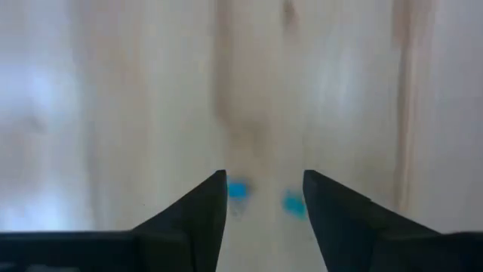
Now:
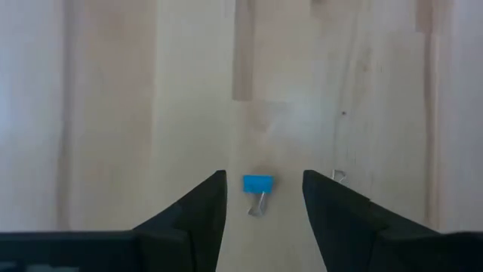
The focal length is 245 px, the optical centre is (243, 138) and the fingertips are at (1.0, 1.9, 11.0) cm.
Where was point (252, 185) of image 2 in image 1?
[232, 190]
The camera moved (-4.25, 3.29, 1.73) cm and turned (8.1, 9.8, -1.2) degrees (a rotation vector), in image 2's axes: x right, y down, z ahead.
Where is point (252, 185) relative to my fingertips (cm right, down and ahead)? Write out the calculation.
In image 1: (232, 190)
Lens distortion: small
Corrected for the turn = (232, 190) rotated by (-8.1, -9.8, 1.2) degrees = (186, 229)
Parallax in x = 186 - 252 = -66 px
Pixels from centre = 186 - 243 = -57 px
Depth = (focal length · move right - pixels from centre · move ahead) / parallax = (245 · (-4.25) - (-57) · 1.73) / (-66) = (-1041.25 - (-98.61)) / (-66) = -942.64 / (-66) = 14.3 cm
Right of the camera = (x - centre x) · depth / focal length = (252 - 243) · 14.3 / 245 = 0.5 cm
Down from the camera = (y - centre y) · depth / focal length = (185 - 138) · 14.3 / 245 = 2.7 cm
Offset = (right, down, depth) - fingertips = (0.5, 2.7, 14.3) - (1.0, 1.9, 11.0) = (-0.5, 0.8, 3.3) cm
Between the fingers? no
